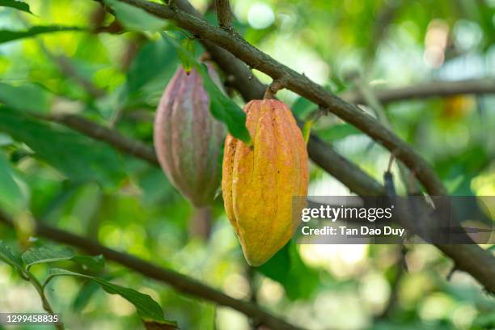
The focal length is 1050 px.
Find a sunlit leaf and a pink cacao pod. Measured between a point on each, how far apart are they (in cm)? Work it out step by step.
Sunlit leaf: at (128, 294), depth ≈ 110.9 cm
Pink cacao pod: at (189, 137), depth ≈ 124.7 cm
Offset across the image ≈ 17.8 cm
Depth offset = 124.7 - 110.9 = 13.8 cm
Distance = sqrt(offset across the image^2 + depth offset^2) = sqrt(17.8^2 + 13.8^2) = 22.5 cm
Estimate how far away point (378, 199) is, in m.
1.247
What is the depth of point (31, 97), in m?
1.450
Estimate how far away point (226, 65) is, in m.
1.248
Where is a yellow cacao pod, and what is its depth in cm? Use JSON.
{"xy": [265, 179], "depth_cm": 100.9}
